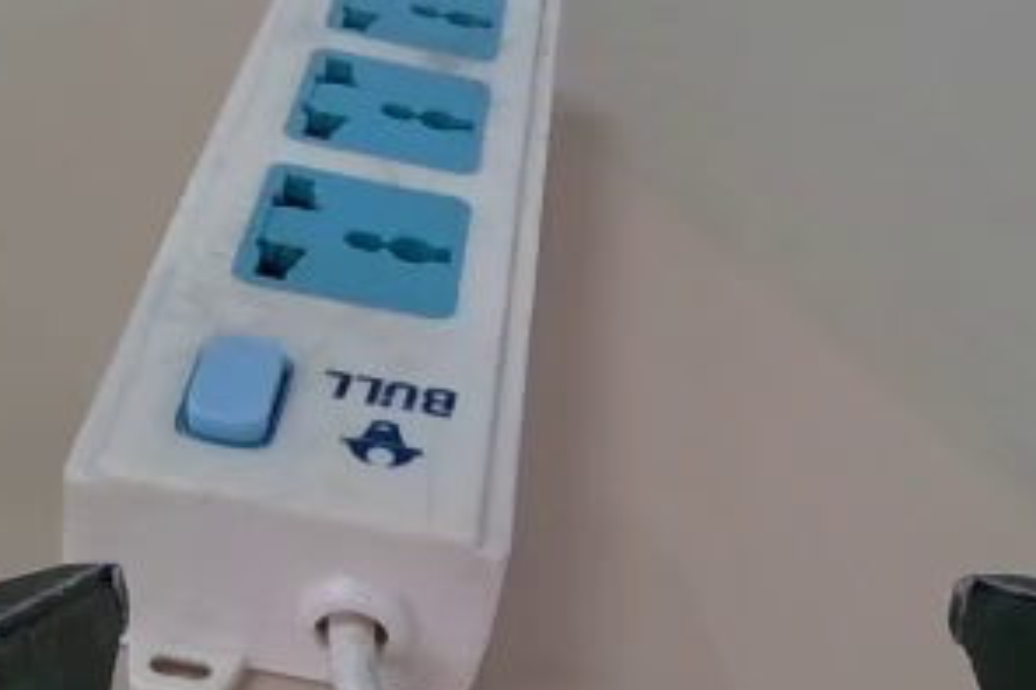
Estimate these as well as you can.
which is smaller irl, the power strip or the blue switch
blue switch
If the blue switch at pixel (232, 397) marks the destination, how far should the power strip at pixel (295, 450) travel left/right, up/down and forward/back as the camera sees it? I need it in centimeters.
left 0.8 / up 0.7 / back 0.0
